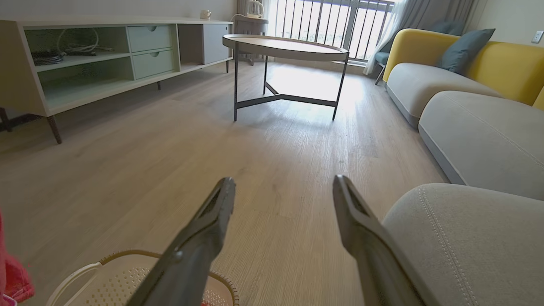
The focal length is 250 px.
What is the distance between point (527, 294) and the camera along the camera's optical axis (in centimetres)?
26.6

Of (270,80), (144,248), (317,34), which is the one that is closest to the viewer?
(144,248)

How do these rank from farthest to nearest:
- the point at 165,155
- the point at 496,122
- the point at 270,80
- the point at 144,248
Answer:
1. the point at 270,80
2. the point at 165,155
3. the point at 496,122
4. the point at 144,248

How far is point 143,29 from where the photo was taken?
1.456 m

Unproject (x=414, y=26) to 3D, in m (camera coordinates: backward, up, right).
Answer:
(-3.133, 1.685, 1.893)

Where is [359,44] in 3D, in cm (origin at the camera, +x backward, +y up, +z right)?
(-368.8, 166.0, 134.2)

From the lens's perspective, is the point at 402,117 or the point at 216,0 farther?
the point at 216,0

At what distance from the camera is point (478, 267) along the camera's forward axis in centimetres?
31.0

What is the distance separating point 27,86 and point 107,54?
0.428 metres

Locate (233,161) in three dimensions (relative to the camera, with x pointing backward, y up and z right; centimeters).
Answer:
(-114.9, -4.2, -18.2)

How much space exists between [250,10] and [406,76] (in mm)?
2389

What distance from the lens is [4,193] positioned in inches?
33.49

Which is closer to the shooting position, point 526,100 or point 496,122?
point 496,122

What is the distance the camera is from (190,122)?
59.06 inches

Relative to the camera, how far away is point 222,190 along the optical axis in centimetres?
10.5

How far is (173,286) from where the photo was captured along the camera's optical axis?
65 millimetres

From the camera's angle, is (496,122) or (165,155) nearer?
(496,122)

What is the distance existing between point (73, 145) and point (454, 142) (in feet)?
5.770

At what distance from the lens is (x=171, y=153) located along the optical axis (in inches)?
45.92

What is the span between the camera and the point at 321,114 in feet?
5.987

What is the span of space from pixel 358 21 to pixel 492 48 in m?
2.145

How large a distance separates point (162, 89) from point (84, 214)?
1460mm

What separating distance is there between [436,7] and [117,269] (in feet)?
13.276
